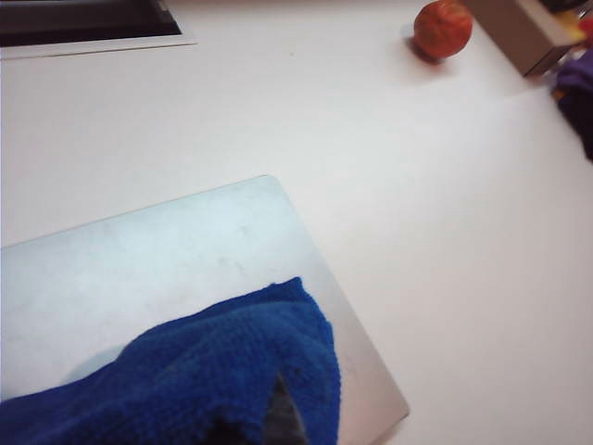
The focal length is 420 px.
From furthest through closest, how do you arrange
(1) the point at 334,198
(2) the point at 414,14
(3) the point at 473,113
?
(2) the point at 414,14, (3) the point at 473,113, (1) the point at 334,198

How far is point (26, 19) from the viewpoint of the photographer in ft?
1.287

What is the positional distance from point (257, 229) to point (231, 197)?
0.035 metres

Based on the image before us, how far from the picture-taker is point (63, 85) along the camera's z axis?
0.372 metres

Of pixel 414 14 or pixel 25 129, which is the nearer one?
pixel 25 129

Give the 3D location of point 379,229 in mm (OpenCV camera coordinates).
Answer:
(76, 6, 425)

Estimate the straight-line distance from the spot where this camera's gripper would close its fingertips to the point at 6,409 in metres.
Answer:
0.213

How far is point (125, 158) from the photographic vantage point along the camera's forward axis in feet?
1.186

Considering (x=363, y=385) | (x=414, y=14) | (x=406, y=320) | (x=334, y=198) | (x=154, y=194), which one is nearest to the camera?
(x=363, y=385)

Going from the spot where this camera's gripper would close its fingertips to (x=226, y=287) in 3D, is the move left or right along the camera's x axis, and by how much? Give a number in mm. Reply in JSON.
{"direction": "left", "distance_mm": 50}

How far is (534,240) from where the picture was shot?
1.652 ft

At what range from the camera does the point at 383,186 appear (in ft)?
1.495

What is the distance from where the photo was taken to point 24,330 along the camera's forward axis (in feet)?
0.850

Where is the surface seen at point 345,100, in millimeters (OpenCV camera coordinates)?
(48, -146, 500)

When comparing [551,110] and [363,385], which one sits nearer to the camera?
[363,385]

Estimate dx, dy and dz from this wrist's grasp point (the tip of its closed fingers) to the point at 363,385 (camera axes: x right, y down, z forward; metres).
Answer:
(0.054, 0.085, 0.226)

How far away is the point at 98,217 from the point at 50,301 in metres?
0.079

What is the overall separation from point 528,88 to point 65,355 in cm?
71.7

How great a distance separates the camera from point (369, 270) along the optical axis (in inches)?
15.61

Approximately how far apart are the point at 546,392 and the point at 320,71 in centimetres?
41.7

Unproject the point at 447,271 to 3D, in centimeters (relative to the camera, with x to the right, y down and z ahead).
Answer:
(14.7, 4.9, 43.2)

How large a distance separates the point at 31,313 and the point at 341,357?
21.3cm

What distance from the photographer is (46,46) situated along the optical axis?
1.266ft

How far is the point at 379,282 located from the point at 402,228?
0.239 feet

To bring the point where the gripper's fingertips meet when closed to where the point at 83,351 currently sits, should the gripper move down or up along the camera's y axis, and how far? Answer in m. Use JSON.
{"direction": "down", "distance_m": 0.042}

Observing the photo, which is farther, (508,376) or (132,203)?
(508,376)

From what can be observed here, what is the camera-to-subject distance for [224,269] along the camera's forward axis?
1.064ft
